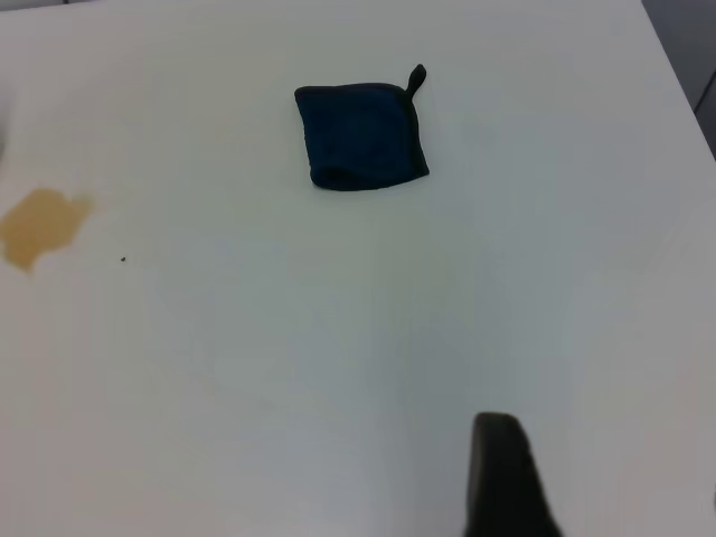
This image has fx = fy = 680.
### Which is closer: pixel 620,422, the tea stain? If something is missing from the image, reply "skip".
I'd say pixel 620,422.

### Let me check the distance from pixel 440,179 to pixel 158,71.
About 30.8 cm apart.

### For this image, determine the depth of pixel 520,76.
About 66.4 cm.

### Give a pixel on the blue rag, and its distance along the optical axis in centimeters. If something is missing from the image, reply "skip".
360,134, 62.1 cm

